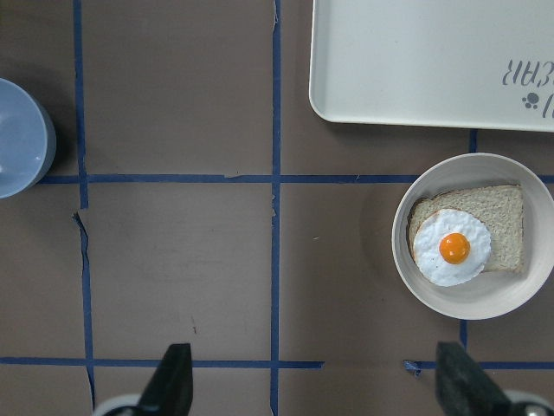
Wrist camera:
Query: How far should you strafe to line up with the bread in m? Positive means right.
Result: 0.247
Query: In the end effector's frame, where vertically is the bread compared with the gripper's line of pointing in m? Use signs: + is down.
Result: -0.028
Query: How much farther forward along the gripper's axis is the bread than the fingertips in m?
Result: 0.321
